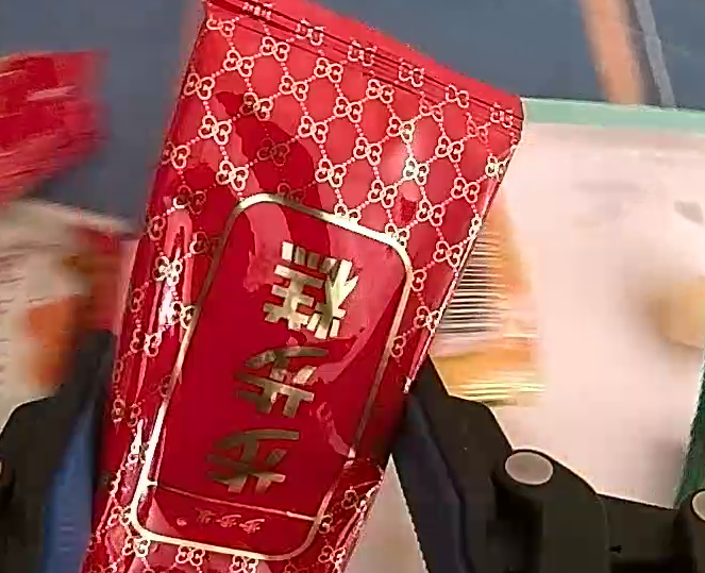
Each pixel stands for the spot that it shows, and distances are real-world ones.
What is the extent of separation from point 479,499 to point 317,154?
5.4 cm

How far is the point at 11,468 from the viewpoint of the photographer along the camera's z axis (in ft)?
0.250

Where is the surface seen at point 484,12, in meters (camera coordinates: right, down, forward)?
(0.067, -0.128, 0.289)

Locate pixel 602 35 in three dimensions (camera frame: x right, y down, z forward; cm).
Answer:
(13.6, -12.5, 30.9)

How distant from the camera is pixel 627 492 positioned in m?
0.236

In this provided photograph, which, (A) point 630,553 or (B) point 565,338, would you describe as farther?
(B) point 565,338

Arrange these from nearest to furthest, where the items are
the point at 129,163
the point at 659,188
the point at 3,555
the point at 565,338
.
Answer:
the point at 3,555, the point at 129,163, the point at 565,338, the point at 659,188

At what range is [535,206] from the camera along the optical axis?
10.34 inches

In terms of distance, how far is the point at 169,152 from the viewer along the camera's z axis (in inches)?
3.60

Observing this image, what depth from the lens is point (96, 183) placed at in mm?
216

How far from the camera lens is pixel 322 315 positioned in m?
0.099

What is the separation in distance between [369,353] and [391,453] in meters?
0.020

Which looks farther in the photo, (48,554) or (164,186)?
(164,186)

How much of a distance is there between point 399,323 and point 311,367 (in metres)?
0.015

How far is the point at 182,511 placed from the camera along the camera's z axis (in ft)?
0.322

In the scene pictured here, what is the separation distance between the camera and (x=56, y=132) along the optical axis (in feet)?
0.558

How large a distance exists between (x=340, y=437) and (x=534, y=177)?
194mm

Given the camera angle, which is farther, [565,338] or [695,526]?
[565,338]

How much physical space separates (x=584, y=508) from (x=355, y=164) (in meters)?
0.059

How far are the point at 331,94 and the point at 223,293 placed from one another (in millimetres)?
34

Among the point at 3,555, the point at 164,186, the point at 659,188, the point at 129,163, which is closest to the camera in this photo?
the point at 3,555

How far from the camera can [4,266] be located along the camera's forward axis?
0.184m

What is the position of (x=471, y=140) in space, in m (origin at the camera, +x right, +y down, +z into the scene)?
(0.019, -0.023, 0.102)
